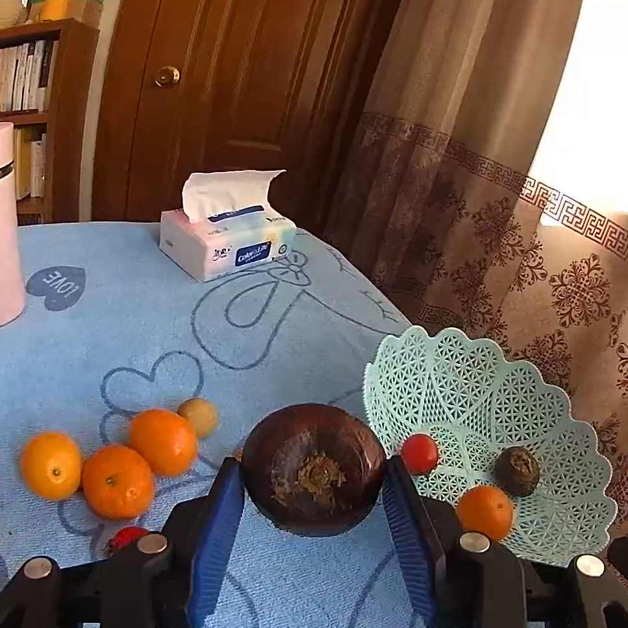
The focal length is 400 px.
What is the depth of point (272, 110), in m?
1.045
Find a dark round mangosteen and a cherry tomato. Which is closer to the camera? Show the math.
Dark round mangosteen: at (311, 462), depth: about 10.9 cm
Cherry tomato: at (419, 452), depth: about 25.2 cm
Comparison: 10.9 < 25.2
Answer: dark round mangosteen
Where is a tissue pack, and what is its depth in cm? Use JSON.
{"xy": [217, 245], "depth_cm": 36.4}
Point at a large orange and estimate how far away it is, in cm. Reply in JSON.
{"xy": [116, 476], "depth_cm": 17.4}
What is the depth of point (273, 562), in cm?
19.5
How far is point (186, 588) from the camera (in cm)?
6.5
